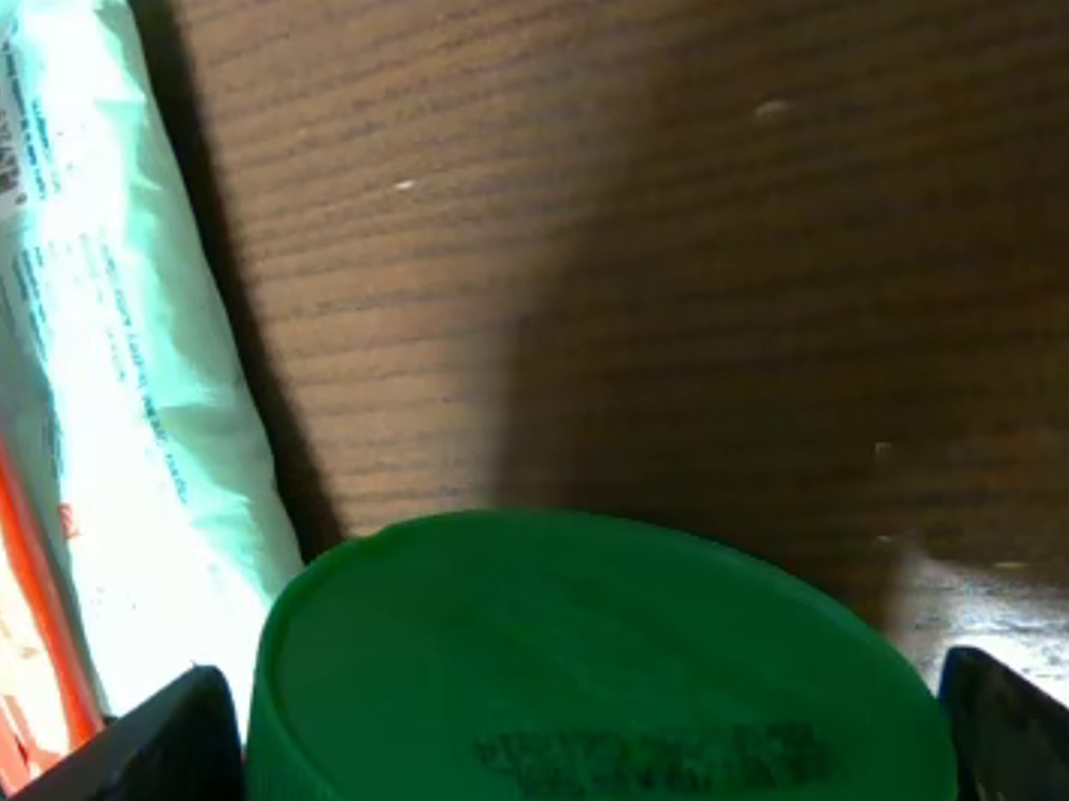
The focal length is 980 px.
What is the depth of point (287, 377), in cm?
14.8
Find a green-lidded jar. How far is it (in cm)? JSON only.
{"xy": [594, 739], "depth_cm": 7.7}
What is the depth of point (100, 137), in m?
0.13
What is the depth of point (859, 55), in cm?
10.6
